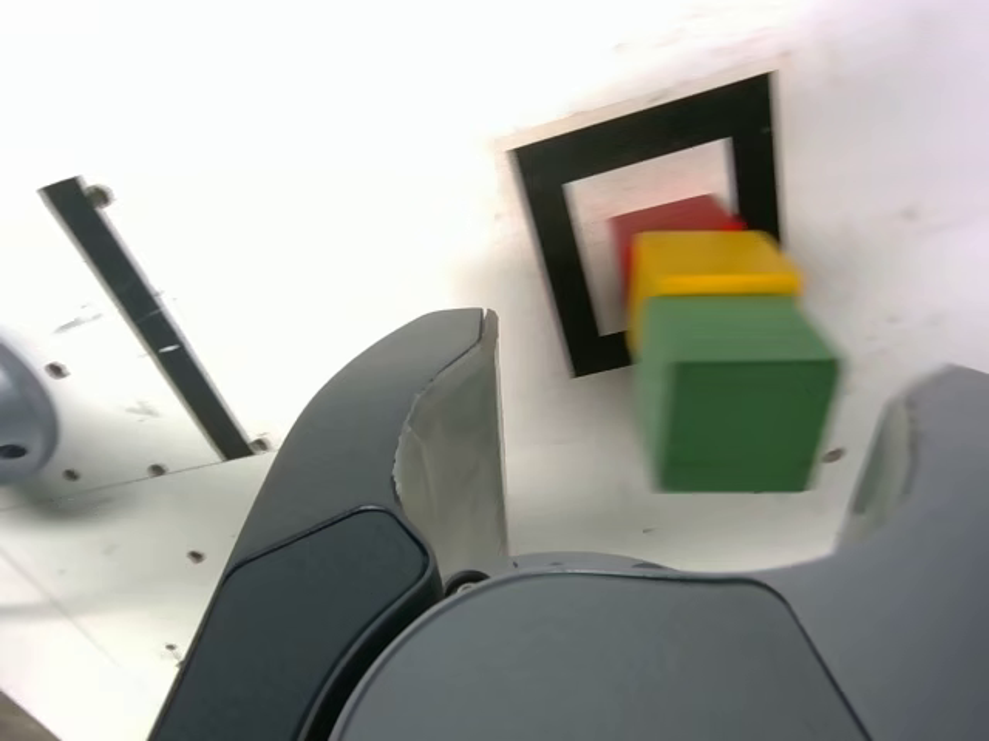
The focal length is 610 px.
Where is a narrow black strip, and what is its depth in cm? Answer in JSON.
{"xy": [149, 318], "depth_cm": 27.7}
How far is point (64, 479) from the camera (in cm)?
33.2
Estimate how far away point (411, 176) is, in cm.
23.8
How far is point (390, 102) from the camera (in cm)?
22.4
